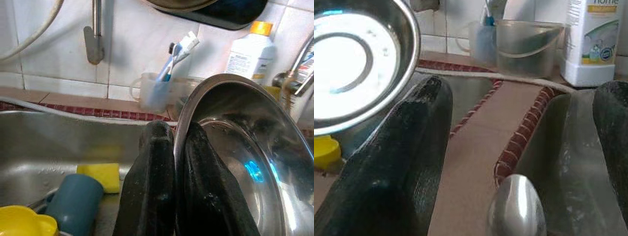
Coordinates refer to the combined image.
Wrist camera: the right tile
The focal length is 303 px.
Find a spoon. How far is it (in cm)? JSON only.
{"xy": [516, 225], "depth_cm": 19.7}
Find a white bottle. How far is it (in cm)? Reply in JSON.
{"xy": [597, 12], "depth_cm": 44.7}
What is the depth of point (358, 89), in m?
0.257
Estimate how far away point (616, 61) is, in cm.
54.5
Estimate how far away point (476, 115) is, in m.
0.389
